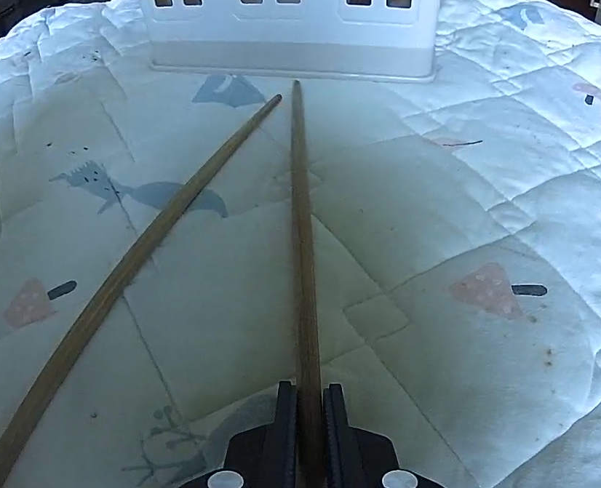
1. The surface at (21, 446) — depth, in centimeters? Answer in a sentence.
From the lens, the surface at (21, 446) is about 11.8 cm away.
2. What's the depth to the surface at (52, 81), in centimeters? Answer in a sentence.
The distance between the lens and the surface at (52, 81) is 30.4 cm.
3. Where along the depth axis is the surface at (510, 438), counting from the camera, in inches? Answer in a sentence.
In camera coordinates, the surface at (510, 438) has a depth of 4.5 in.
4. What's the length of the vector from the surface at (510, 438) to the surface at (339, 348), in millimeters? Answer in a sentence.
The 3D distance between the surface at (510, 438) and the surface at (339, 348) comes to 62 mm.
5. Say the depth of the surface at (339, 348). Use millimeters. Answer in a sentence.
Measured from the camera, the surface at (339, 348) is 140 mm away.
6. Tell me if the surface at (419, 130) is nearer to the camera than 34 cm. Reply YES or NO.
YES
